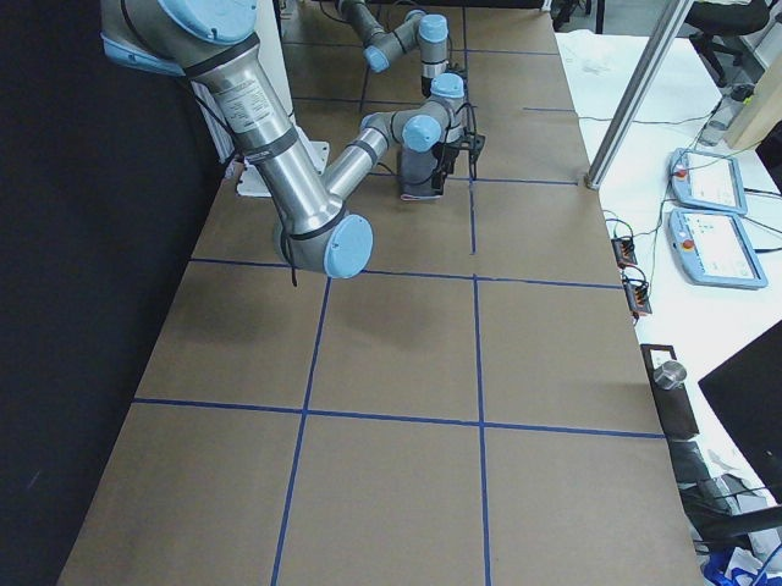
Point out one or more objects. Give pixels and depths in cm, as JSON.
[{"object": "black office chair", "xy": [716, 28], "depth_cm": 305.8}, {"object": "aluminium frame post", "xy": [628, 117], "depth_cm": 121.3}, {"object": "black computer monitor", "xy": [745, 390], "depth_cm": 88.3}, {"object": "black power strip", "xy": [623, 247], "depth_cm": 138.0}, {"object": "silver metal cylinder", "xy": [671, 375], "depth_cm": 109.2}]
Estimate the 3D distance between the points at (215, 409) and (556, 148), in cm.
134.7
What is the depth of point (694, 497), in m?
1.005
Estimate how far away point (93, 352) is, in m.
1.020
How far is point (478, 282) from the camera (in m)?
1.233
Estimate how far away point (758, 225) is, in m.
1.502
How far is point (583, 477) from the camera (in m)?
0.942
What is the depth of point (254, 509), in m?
0.910
